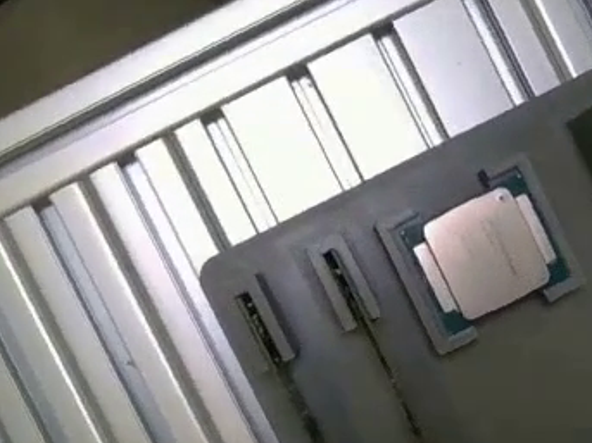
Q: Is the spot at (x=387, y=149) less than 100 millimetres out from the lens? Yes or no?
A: No.
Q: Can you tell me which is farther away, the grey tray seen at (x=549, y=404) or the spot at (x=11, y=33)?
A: spot at (x=11, y=33)
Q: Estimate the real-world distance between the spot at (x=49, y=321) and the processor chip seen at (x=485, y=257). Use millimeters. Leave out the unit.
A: 181
